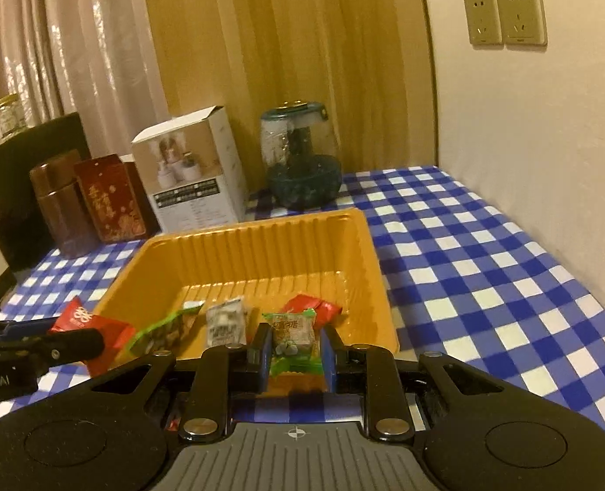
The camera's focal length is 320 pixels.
Please determine whether pixel (201, 395) is closer to the camera than the small green-edged snack at (294, 336). Yes or no?
yes
Estimate the distance from the camera to the green wrapper at (165, 327). Report lengths in cm. Digits only.
29
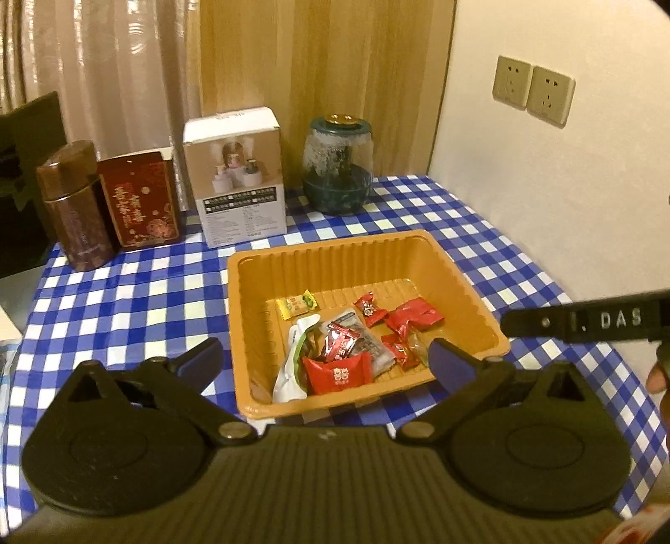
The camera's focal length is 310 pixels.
Please determine whether the green lid at (322, 126) is closer to the camera than the brown tin at (76, 209). Yes or no?
no
Estimate the distance from the camera to the white-and-green packet at (293, 360). Report lengths in cm. Digits only.
29
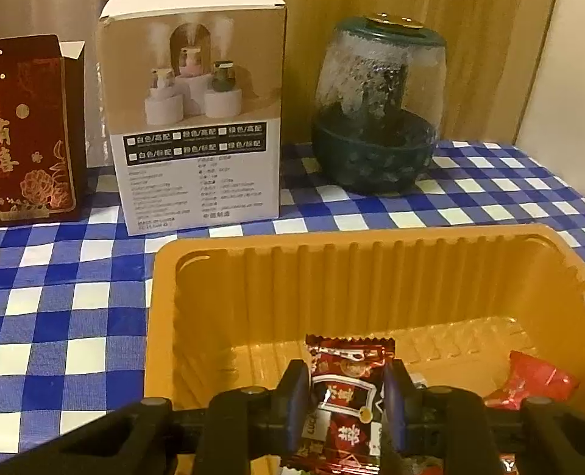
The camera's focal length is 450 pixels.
Please determine whether the dark green humidifier at (379, 106) is closer to the camera than the red gift box at (16, 131). Yes or no?
no
Estimate the distance from the camera to the orange plastic tray at (361, 246). Report lengths in cm. Digits only.
27
